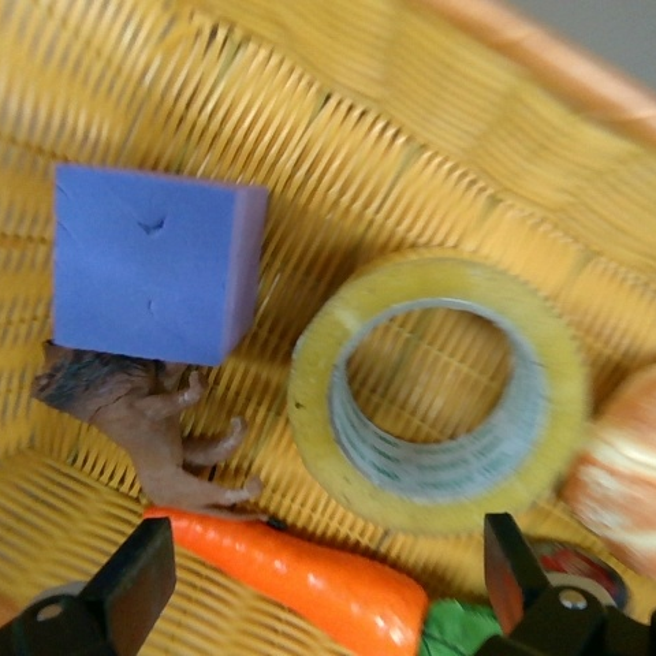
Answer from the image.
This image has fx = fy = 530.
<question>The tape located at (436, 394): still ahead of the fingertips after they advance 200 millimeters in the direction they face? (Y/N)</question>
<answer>N.</answer>
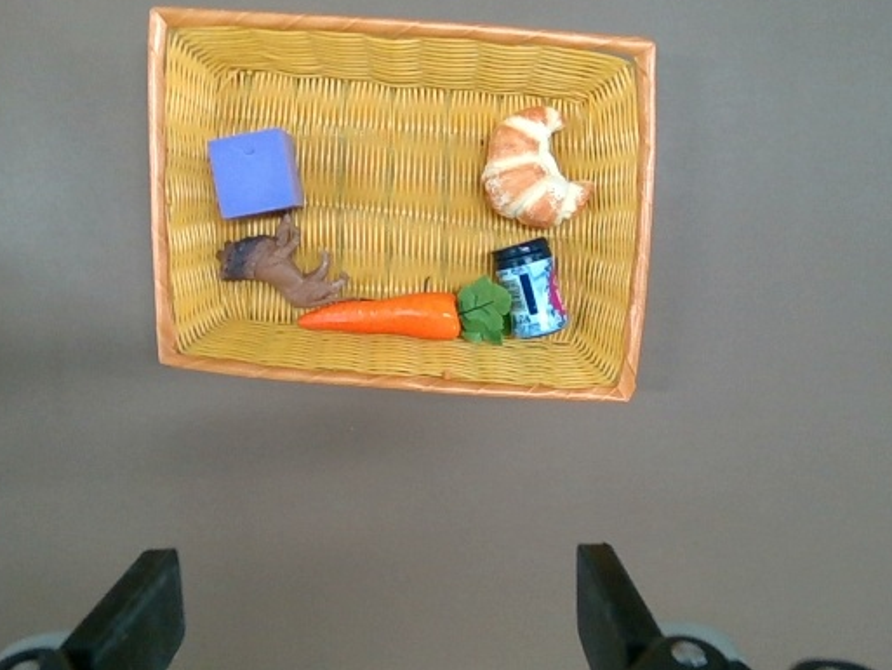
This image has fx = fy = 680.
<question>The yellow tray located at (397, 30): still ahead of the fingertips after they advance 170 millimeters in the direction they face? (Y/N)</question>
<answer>Y.</answer>
